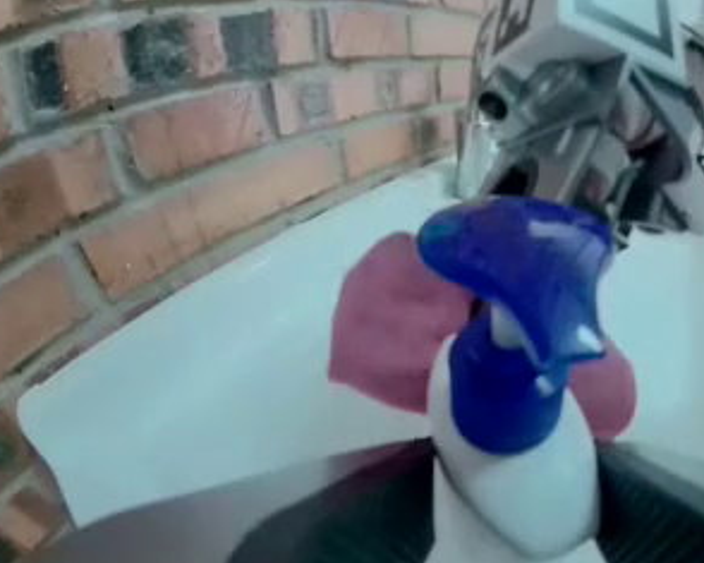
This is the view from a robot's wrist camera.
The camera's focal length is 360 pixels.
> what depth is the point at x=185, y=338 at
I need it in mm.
288 millimetres
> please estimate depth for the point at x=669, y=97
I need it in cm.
9.1 centimetres
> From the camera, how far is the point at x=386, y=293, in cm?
14.5 centimetres
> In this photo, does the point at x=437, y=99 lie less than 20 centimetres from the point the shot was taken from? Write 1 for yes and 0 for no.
0
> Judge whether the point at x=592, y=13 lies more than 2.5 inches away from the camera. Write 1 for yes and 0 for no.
1
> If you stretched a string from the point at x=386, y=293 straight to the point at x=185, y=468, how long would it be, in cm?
18.8 centimetres
